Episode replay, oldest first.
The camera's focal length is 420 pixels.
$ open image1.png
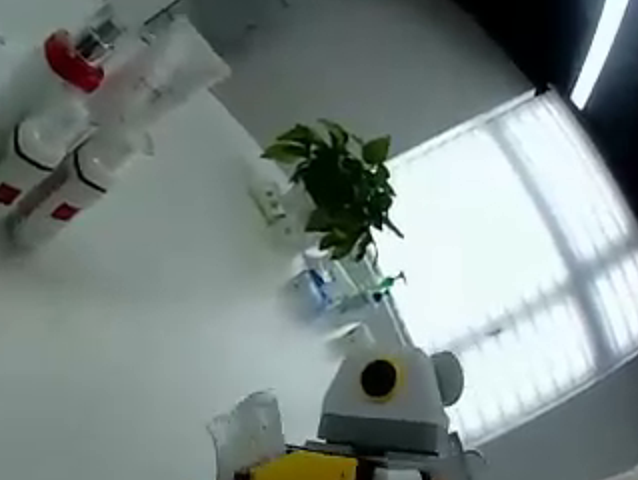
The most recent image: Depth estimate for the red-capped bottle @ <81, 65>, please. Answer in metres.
0.186 m

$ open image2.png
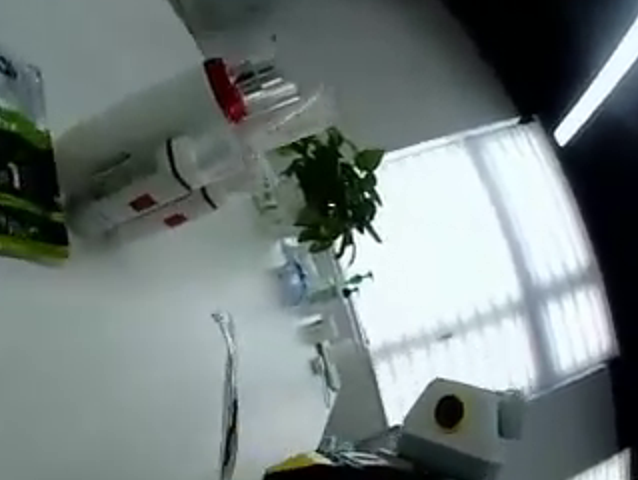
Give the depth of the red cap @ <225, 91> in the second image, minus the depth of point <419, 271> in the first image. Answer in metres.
-2.166 m

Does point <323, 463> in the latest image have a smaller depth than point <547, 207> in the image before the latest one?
Yep

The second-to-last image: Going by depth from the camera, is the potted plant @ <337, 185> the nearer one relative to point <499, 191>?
Yep

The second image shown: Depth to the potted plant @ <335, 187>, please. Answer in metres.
1.094 m

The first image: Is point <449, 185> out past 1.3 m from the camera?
Yep

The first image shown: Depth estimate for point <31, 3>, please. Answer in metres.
0.436 m

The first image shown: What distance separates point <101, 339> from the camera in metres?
0.283 m

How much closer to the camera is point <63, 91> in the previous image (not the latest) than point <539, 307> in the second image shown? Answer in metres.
2.234 m

